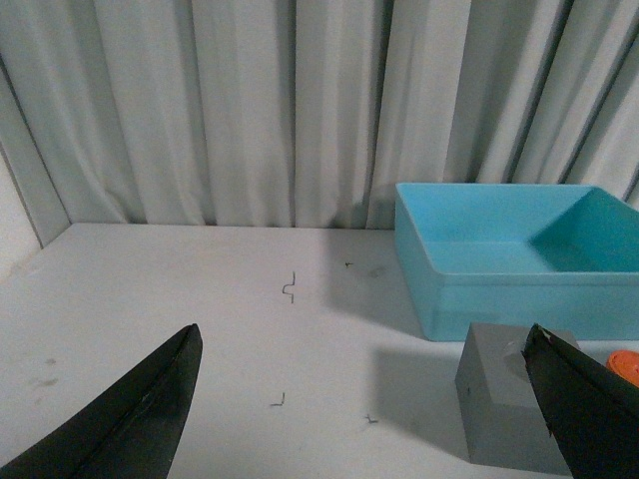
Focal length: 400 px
### What two moves in the plane normal to the approach direction would put the TCP in line with the rectangular-recess gray cube? Answer in inches.
4.7 inches right; 7.6 inches down.

### Would the hand remain short of the rectangular-recess gray cube following a 10 inches forward move along its axis? Reply YES or NO.
NO.

